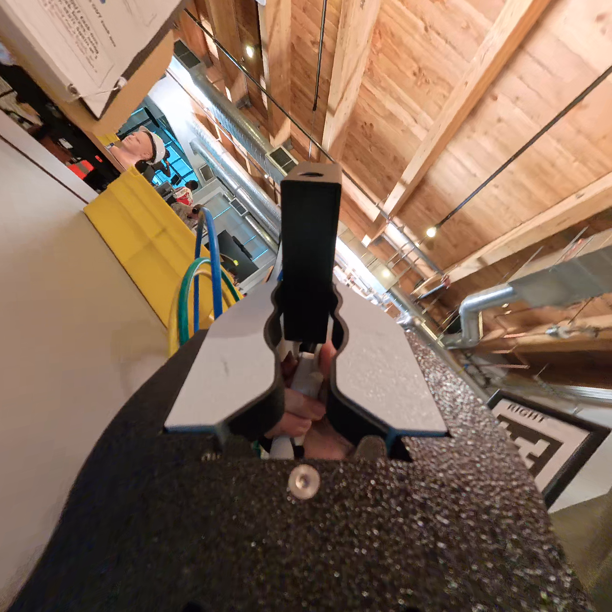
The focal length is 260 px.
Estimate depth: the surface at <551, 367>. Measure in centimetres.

Approximately 322.2cm

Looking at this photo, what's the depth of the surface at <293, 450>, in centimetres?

Approximately 19.3cm

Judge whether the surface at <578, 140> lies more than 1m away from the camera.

Yes

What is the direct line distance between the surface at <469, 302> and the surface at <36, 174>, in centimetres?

Approximately 329.5cm

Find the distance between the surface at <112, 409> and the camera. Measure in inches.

Approximately 5.6in

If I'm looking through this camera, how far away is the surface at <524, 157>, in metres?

Approximately 2.238m

